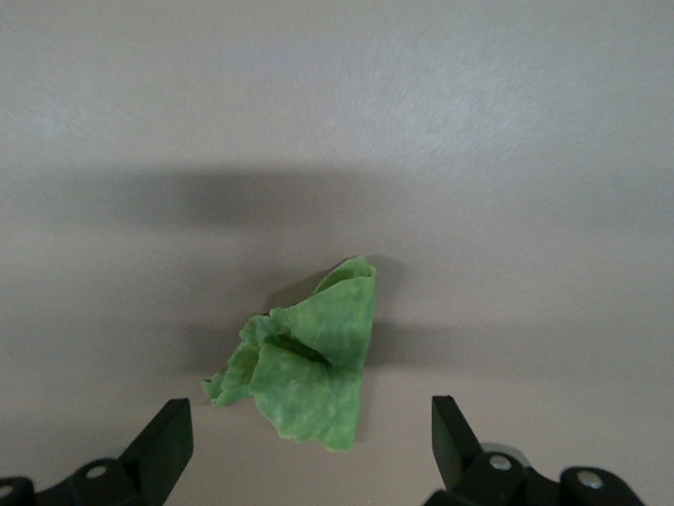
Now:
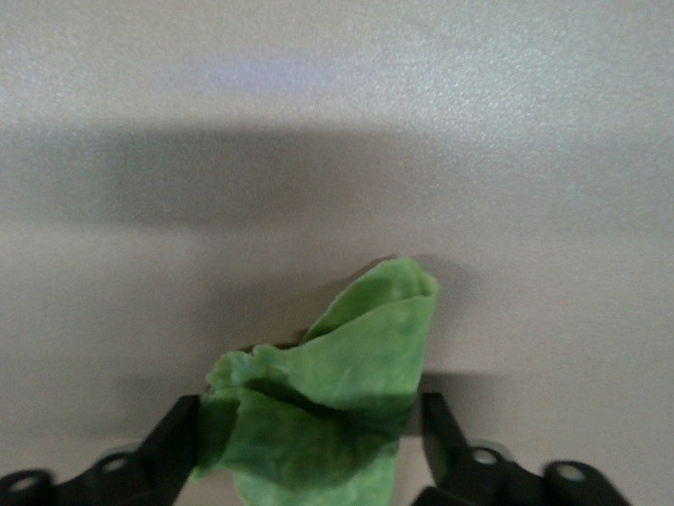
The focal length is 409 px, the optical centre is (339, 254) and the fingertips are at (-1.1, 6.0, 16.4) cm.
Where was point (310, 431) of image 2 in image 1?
[303, 366]
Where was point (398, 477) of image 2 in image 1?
[362, 401]
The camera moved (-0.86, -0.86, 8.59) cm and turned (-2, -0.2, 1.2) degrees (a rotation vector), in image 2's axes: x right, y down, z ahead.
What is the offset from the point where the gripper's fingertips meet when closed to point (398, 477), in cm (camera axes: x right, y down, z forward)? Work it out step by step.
Same point in image 1: (362, 401)
Lens distortion: small
Without the rotation = (362, 401) rotated by (2, 0.2, -1.2) degrees = (366, 385)
Shift in y = 385 - 477 = -92 px
Pixels from centre = 385 - 254 = 131 px
Depth = (focal length × move down - pixels from centre × move ahead) / shift = (409 × (-0.86) - 131 × 8.59) / (-92) = (-351.74 - 1125.29) / (-92) = -1477.03 / (-92) = 16.1 cm
Right of the camera = (x - centre x) × depth / focal length = (398 - 339) × 16.1 / 409 = 2.3 cm
Down from the camera = (y - centre y) × depth / focal length = (477 - 254) × 16.1 / 409 = 8.8 cm
From the fingertips = (right, down, depth) - fingertips = (2.3, 8.8, 16.1) - (-1.1, 6.0, 16.4) = (3.4, 2.8, -0.3) cm
Between the fingers? no
